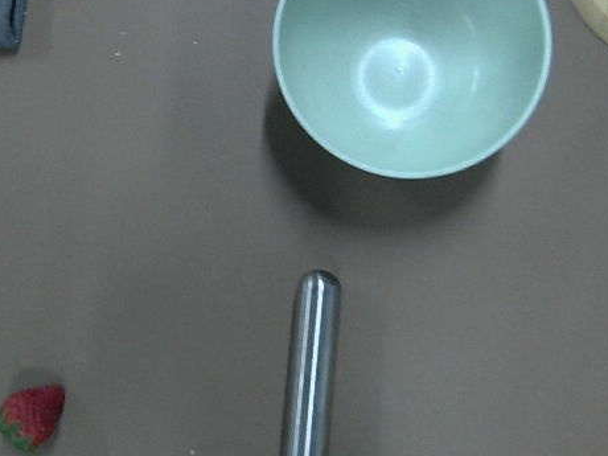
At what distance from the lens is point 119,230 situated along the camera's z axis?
35.5 centimetres

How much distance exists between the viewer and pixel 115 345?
352 mm

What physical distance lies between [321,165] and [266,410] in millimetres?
142

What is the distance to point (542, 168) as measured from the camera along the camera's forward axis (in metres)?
0.345

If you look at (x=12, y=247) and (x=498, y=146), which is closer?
(x=498, y=146)

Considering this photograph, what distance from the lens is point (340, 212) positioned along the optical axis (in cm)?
34.9

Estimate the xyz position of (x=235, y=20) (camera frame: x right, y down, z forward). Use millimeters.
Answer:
(-40, -123, 357)

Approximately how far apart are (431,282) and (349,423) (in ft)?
0.298

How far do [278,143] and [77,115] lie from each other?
122mm

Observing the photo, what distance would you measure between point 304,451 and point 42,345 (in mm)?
162

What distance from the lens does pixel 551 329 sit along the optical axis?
1.119 feet

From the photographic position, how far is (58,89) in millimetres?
361

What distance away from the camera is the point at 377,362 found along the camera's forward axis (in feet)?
1.129

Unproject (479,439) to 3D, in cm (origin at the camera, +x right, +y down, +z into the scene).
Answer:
(9.6, 11.5, 34.0)

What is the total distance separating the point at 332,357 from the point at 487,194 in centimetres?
12.5

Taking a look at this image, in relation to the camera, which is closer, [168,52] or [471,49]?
[471,49]

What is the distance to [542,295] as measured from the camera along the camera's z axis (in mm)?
342

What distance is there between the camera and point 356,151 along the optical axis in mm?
315

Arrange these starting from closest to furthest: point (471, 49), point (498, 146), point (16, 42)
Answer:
point (498, 146), point (471, 49), point (16, 42)

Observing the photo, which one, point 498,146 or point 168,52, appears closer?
point 498,146

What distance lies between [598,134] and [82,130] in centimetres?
29.7

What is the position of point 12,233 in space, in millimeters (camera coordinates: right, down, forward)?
(-173, 3, 358)

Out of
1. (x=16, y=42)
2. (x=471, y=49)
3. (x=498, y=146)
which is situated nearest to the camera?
(x=498, y=146)
